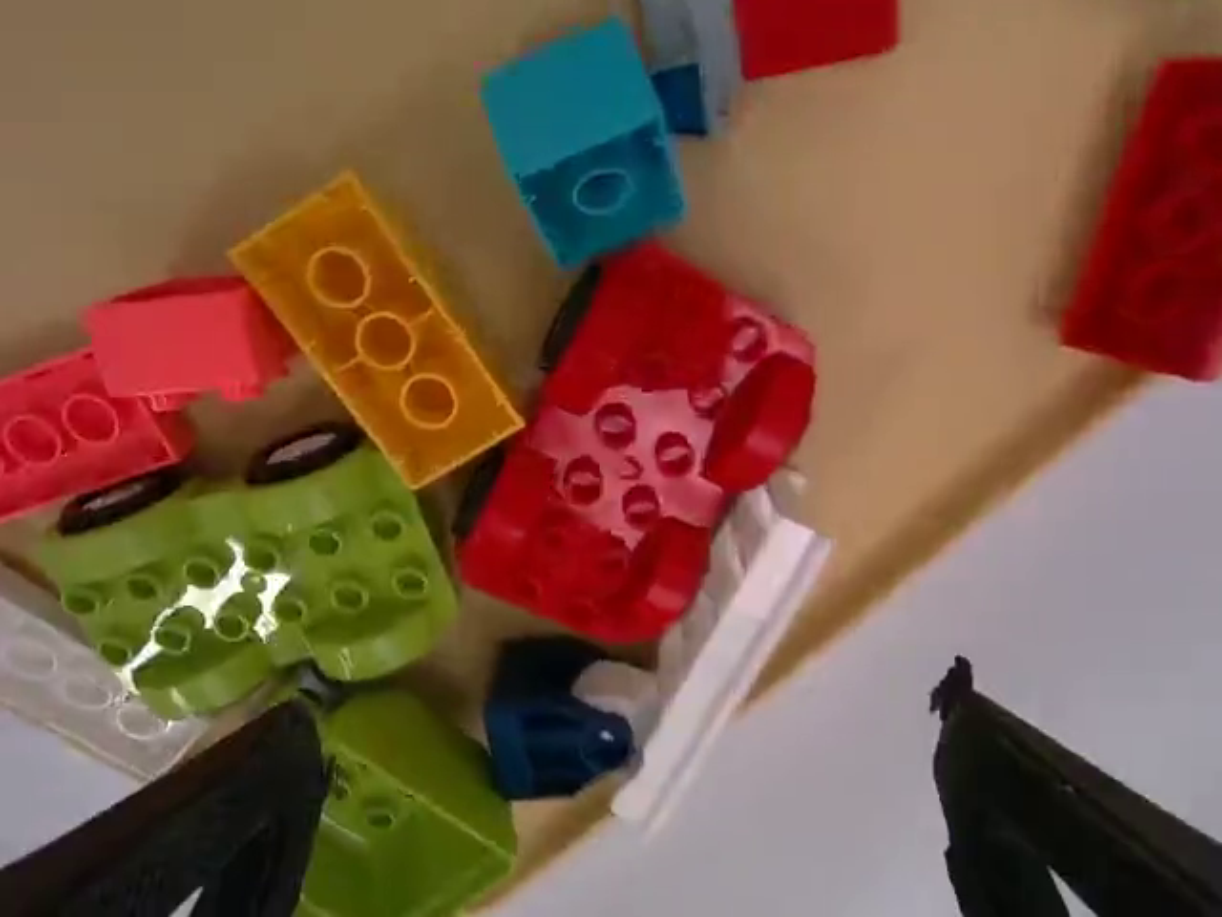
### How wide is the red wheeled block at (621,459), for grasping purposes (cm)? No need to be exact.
Roughly 5 cm

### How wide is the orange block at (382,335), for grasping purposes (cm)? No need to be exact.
Roughly 3 cm

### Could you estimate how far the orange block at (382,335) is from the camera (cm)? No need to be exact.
Roughly 17 cm

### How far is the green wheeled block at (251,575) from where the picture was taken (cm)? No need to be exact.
Roughly 19 cm

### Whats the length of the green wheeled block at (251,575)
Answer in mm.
Roughly 94 mm

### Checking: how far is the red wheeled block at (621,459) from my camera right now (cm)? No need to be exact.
Roughly 18 cm

